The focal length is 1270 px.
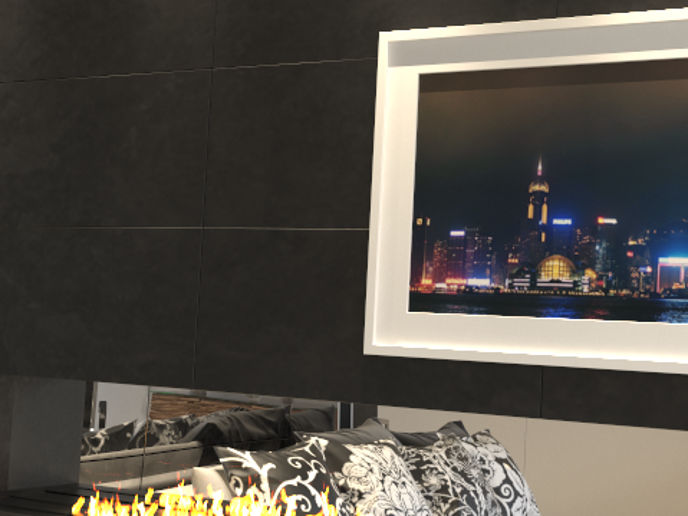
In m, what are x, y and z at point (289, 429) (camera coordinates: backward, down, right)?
(-3.68, 0.49, -0.16)

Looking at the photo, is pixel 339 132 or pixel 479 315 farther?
pixel 339 132

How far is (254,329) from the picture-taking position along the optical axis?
131 inches

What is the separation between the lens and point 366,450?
356 centimetres

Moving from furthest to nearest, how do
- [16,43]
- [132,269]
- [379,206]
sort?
[16,43] → [132,269] → [379,206]

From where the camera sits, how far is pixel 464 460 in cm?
342

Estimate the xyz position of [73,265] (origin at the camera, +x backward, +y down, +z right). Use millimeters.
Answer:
(-3621, 21, -773)

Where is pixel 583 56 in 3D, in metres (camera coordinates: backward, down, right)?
(-2.95, -0.46, 0.55)

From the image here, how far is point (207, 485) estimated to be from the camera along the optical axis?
11.7ft

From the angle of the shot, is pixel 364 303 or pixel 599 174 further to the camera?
pixel 364 303

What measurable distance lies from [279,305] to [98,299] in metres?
0.59

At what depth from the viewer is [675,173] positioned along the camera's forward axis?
2.84m

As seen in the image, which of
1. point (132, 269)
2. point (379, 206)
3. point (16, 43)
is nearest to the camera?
point (379, 206)

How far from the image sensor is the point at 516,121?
3.02m

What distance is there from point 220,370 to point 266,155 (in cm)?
58

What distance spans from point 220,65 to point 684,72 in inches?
49.0

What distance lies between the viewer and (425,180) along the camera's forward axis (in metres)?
3.12

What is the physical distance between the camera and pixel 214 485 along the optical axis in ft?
11.7

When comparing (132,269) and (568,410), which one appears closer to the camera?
(568,410)

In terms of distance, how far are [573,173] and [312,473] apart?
1.23 meters

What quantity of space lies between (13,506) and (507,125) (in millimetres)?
1899

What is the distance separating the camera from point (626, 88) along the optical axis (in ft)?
9.53

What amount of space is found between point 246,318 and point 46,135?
0.88 metres
